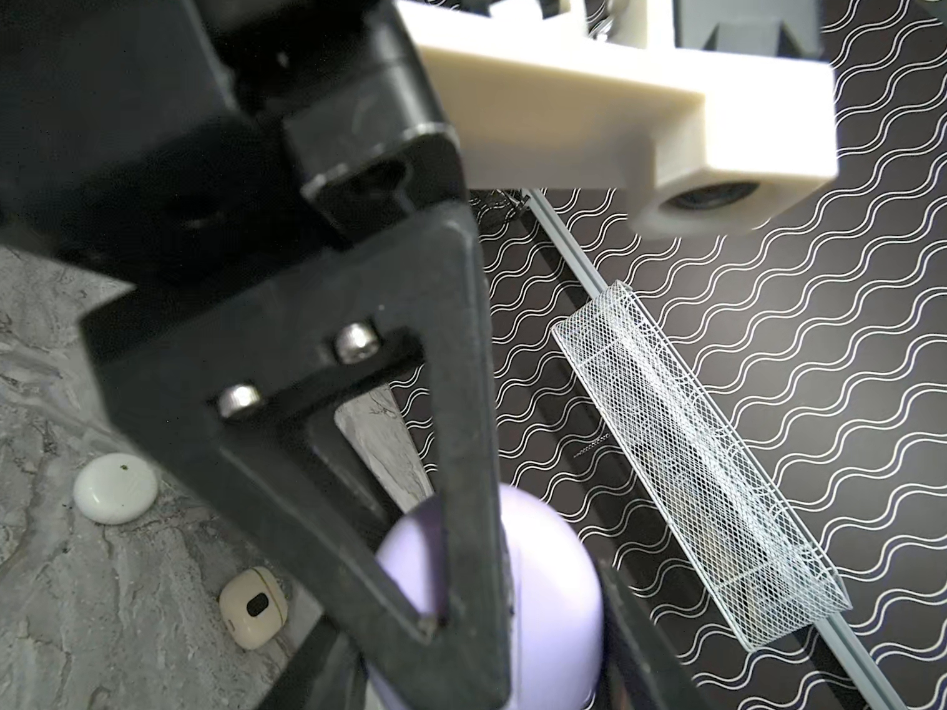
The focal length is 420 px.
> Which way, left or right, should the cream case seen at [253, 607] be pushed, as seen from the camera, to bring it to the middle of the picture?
Right.
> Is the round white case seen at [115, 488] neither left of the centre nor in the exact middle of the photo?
No.
